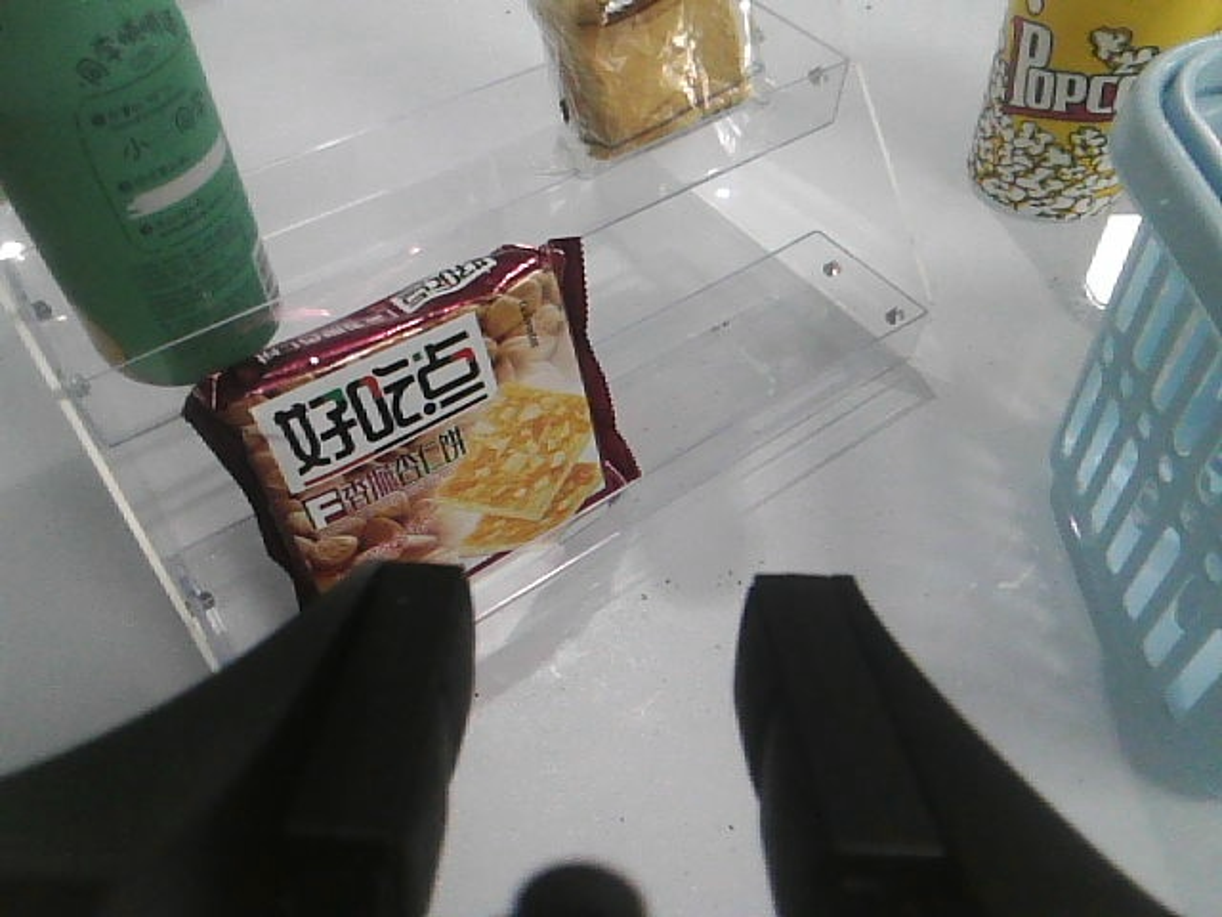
Prompt: Tell me the width of the red snack packet in the real world. Use a full sentence.
Response: The true width of the red snack packet is 5.2 in.

Prompt: I'd like the distance from the camera to the red snack packet. Use a full sentence.
Response: From where the picture was taken, the red snack packet is about 12.9 in away.

Prompt: Can you see whether the green bottle or the yellow popcorn cup is farther from the camera? Use a full sentence.
Response: Of the two, the green bottle and the yellow popcorn cup, the farther is the yellow popcorn cup.

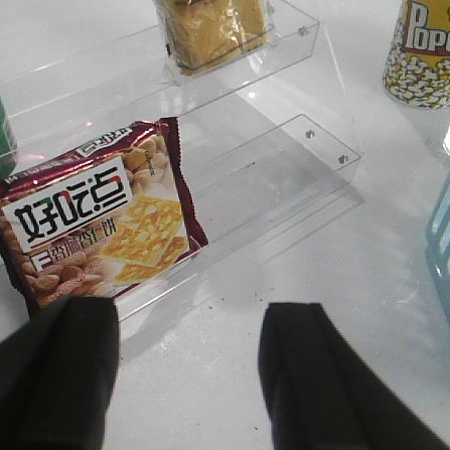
Prompt: I'd like the distance from the camera to the red snack packet. Use a full sentence.
Response: From where the picture was taken, the red snack packet is about 12.8 in away.

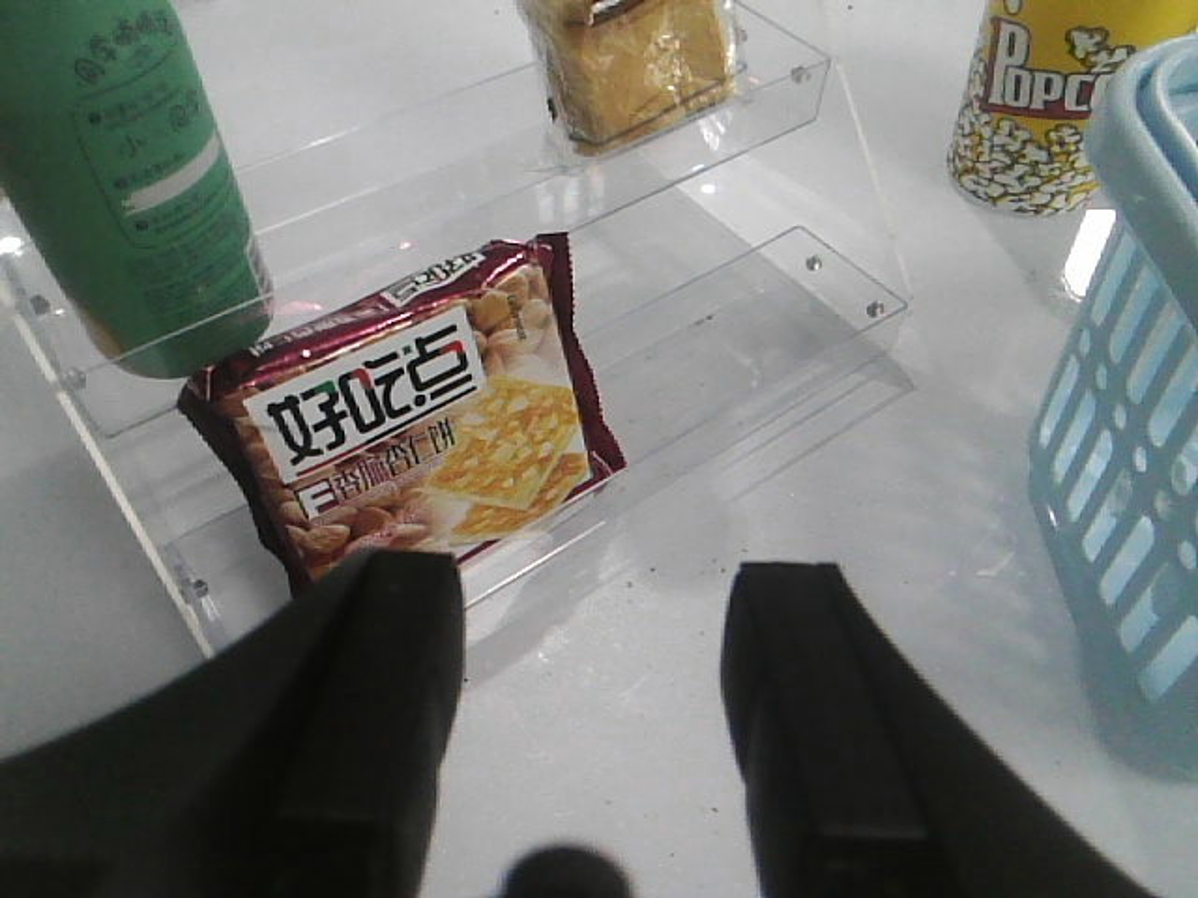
Prompt: I'd like the distance from the camera to the green bottle. Use a full sentence.
Response: From where the picture was taken, the green bottle is about 10.5 in away.

